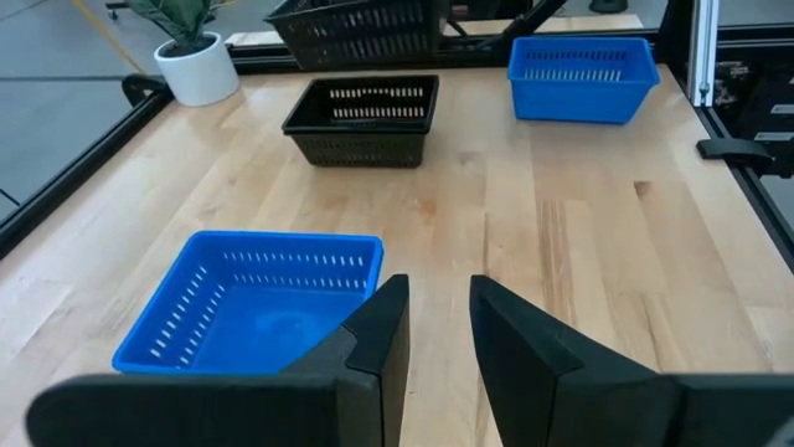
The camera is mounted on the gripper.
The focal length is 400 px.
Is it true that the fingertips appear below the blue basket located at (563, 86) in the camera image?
yes

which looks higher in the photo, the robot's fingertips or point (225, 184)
point (225, 184)

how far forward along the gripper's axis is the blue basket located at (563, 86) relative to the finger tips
14.6 in

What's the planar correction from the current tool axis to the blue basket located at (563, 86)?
6.6 in to the right, 2.0 in up

